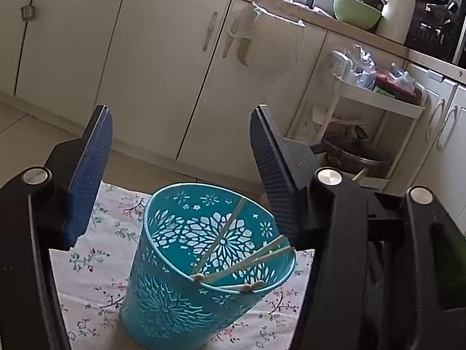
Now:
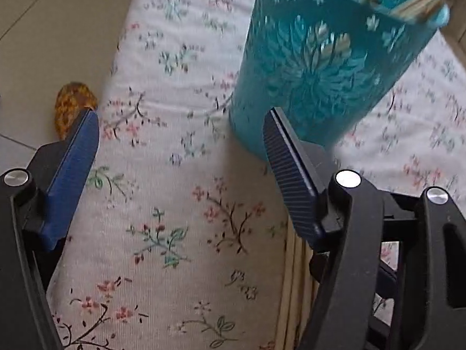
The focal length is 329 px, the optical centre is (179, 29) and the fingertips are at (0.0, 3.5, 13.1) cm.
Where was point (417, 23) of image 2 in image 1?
[242, 293]
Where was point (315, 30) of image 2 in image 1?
[164, 286]
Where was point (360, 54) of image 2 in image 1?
[197, 305]
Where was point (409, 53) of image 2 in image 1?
[243, 304]
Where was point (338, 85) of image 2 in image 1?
[185, 316]
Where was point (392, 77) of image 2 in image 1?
[233, 314]
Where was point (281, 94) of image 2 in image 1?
[148, 312]
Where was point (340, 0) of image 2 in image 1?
[179, 276]
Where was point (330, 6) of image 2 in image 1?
[173, 277]
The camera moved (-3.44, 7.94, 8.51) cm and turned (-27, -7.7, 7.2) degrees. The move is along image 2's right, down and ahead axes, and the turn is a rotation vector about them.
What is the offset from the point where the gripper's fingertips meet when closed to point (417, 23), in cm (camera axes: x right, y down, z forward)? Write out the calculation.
Same point in image 1: (242, 293)
Lens distortion: too large to triangulate
Depth by eye ≈ 13.2 cm
Right of the camera ≈ 11.9 cm
Down from the camera ≈ -0.3 cm
From the fingertips = (right, down, depth) - fingertips = (11.9, -0.3, 13.2) - (0.0, 3.5, 13.1) = (11.9, -3.8, 0.1) cm
Would closing now pinch that exact spot? no
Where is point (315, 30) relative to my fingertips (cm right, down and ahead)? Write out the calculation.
Same point in image 1: (164, 286)
Lens distortion: noticeable, but triangulation still works here
With the camera's turn undone = (164, 286) rotated by (27, 7.7, -7.2) degrees = (225, 91)
Parallax in x = 225 - 315 = -90 px
Pixels from centre = 225 - 179 = 46 px
Depth = (focal length · move right - pixels from centre · move ahead) / parallax = (329 · (-3.44) - 46 · 8.51) / (-90) = (-1131.76 - 391.46) / (-90) = -1523.22 / (-90) = 16.9 cm
Right of the camera ≈ 7.5 cm
Down from the camera ≈ 0.0 cm
From the fingertips = (right, down, depth) - fingertips = (7.5, 0.0, 16.9) - (0.0, 3.5, 13.1) = (7.5, -3.5, 3.8) cm
Would closing now pinch that exact spot? no
